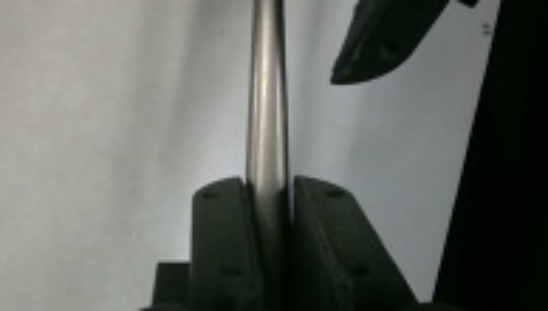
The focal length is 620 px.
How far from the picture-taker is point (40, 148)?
0.146m

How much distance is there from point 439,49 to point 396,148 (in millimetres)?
29

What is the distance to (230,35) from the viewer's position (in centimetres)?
15.8

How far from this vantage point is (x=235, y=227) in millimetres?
84

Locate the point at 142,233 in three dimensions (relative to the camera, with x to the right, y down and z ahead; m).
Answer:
(-0.032, 0.019, 0.147)

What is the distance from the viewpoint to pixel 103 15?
0.504 feet

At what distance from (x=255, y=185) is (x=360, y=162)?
70mm

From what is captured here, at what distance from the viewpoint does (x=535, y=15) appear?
19.2 centimetres

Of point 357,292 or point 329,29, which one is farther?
point 329,29

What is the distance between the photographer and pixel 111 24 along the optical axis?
154 mm

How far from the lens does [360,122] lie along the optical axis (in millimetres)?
161

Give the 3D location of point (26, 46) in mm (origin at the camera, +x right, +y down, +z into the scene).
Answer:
(-62, -27, 149)

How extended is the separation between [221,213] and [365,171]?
7.8 centimetres

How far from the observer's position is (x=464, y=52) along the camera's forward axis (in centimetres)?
16.9

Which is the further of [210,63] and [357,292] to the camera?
[210,63]

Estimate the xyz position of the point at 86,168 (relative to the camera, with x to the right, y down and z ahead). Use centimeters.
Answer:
(-4.6, 0.3, 14.7)

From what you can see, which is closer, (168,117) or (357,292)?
(357,292)

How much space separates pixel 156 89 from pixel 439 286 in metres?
0.100

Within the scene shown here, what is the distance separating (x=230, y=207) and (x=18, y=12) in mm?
95

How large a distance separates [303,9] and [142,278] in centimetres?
8.0

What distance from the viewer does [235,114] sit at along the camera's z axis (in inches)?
6.12
